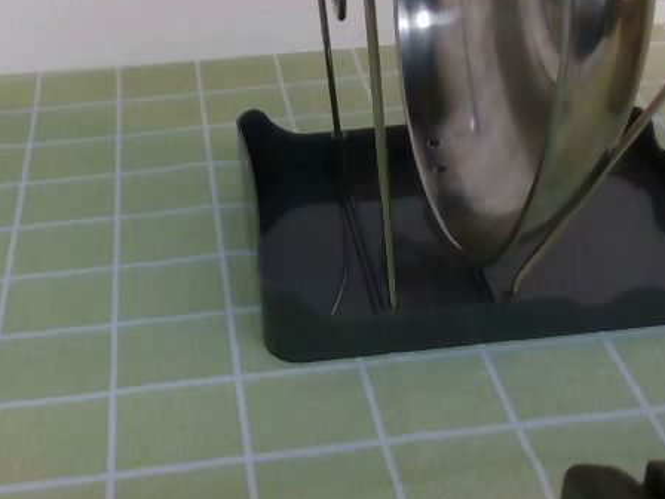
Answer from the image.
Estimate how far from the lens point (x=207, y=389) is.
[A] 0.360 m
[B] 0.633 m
[A] 0.360 m
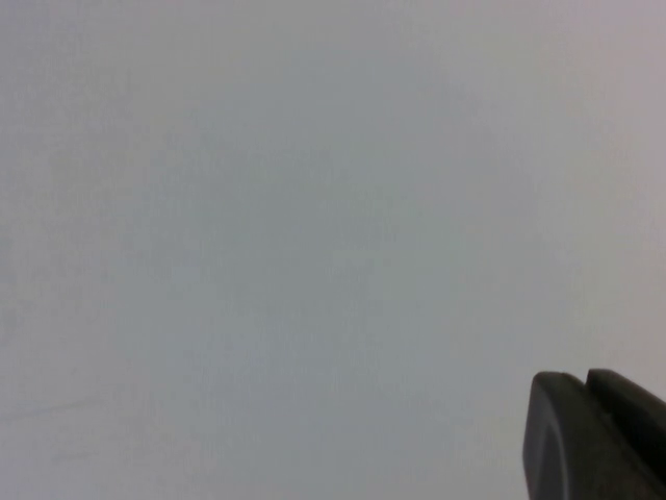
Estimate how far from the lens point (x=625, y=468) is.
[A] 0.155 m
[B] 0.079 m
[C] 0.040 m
[B] 0.079 m
